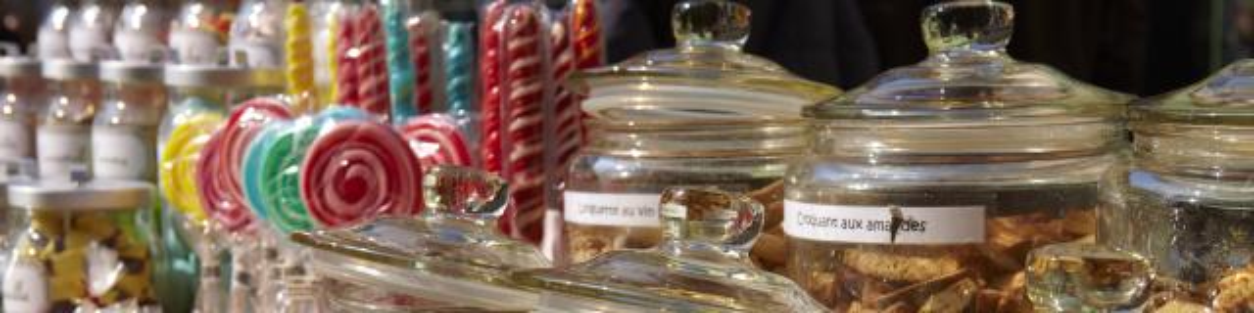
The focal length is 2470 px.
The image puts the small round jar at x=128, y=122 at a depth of 5.8 ft.
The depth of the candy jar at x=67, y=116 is 5.9 ft.
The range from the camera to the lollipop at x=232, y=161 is 5.0 ft.
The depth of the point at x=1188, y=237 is 3.4 ft.
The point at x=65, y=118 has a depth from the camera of 5.8 ft.
